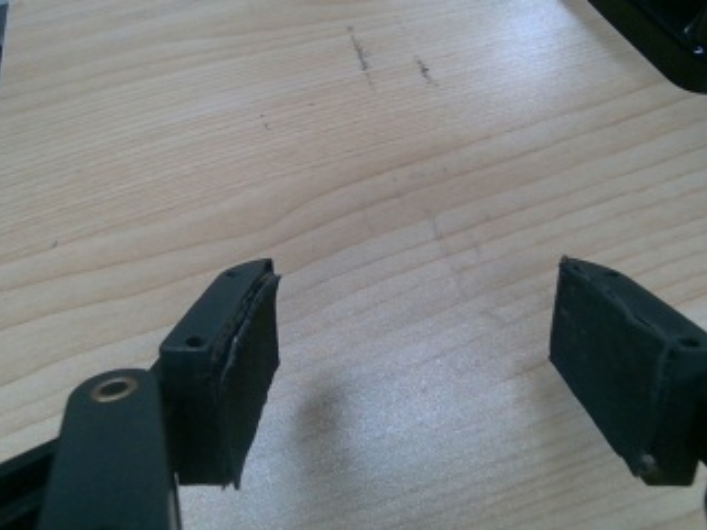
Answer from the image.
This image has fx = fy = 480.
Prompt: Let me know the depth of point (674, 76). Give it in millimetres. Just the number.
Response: 163

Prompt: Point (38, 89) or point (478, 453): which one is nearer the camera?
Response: point (478, 453)

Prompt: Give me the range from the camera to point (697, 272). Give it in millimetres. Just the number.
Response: 129

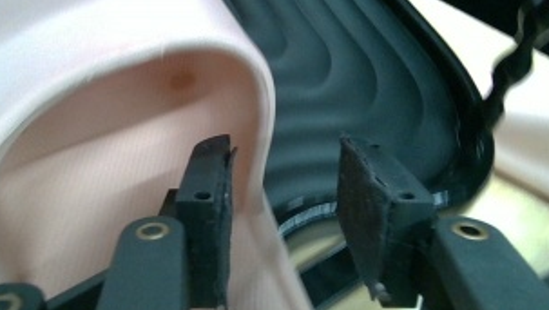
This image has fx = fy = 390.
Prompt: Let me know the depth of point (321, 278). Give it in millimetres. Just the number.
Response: 261

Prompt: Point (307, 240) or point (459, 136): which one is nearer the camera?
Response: point (307, 240)

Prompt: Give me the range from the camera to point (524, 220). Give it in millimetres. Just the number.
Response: 314

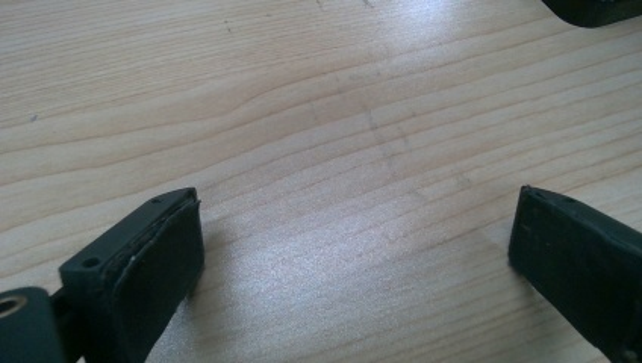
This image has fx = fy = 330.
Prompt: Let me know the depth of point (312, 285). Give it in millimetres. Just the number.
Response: 95

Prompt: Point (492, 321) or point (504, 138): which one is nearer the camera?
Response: point (492, 321)

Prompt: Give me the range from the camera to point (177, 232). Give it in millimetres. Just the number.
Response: 74

